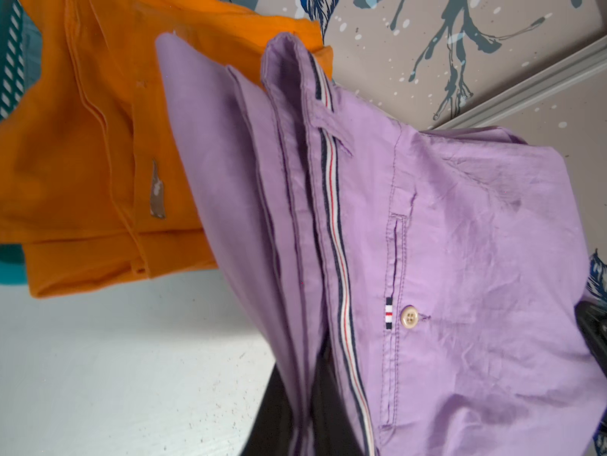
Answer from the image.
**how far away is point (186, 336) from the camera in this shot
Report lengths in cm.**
About 29.8 cm

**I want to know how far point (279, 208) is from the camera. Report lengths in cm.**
About 8.9 cm

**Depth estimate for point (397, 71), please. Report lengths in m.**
About 0.573 m

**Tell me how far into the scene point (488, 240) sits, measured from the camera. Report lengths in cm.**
About 19.1 cm

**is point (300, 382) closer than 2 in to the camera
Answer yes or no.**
No

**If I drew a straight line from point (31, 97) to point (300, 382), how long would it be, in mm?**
About 241 mm

